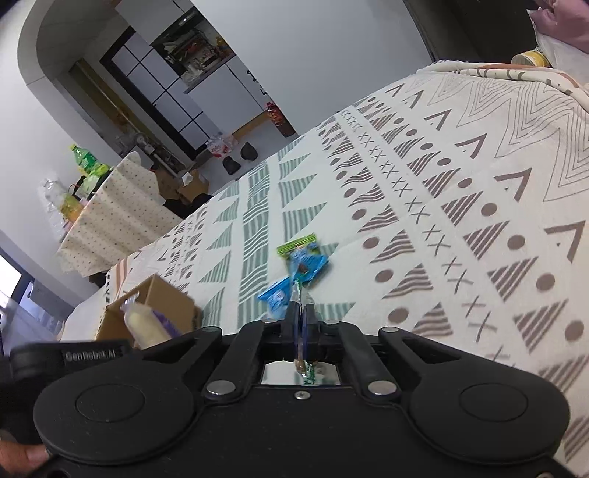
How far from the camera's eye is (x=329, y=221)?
331 millimetres

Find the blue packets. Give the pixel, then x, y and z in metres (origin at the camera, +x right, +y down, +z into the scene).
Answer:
(307, 263), at (0.006, 0.022, 0.288)

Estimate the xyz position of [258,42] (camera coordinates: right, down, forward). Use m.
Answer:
(-0.211, -0.969, 1.063)

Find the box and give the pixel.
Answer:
(155, 302)

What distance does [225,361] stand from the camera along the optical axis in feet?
0.22

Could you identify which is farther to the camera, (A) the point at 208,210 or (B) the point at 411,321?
(A) the point at 208,210

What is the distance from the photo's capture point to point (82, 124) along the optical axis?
4.272 ft

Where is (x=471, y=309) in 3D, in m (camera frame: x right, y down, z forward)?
(0.125, 0.049, 0.170)

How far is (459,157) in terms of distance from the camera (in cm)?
26.1

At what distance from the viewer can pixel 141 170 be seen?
36.82 inches

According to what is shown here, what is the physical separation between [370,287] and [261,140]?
2081 millimetres

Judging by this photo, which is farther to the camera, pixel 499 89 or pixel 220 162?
pixel 220 162

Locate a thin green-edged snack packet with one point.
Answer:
(299, 294)

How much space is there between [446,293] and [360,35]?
139.5 centimetres

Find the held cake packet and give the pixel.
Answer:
[144, 324]

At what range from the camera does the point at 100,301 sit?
762 millimetres

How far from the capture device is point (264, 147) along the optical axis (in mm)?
1982

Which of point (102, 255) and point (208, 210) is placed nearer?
point (208, 210)

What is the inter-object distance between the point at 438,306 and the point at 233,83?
259.6cm

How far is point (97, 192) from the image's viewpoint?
749 mm

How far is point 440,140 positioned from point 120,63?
137.34 inches
